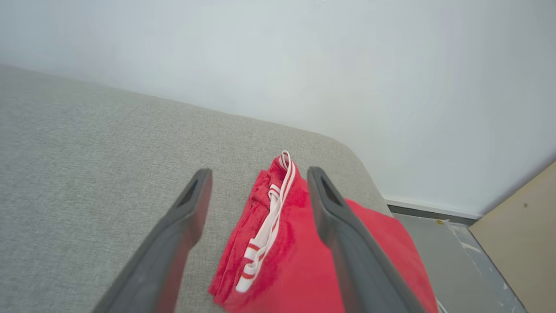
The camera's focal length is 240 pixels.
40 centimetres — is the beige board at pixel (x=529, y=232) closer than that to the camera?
nope

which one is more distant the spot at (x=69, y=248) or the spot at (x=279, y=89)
the spot at (x=279, y=89)

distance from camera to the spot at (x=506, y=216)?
around 86.8 centimetres

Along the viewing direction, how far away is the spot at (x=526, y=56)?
around 54.5 centimetres

